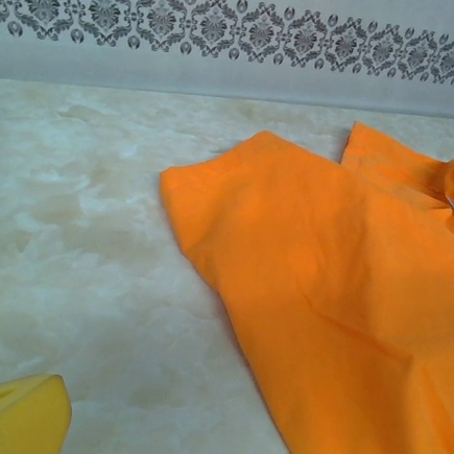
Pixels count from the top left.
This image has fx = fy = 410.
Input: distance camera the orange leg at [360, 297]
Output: about 29.9 centimeters
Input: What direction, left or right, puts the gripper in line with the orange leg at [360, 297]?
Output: right
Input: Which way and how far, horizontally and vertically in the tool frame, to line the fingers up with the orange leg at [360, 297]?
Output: 6.4 centimeters to the right, 9.1 centimeters down
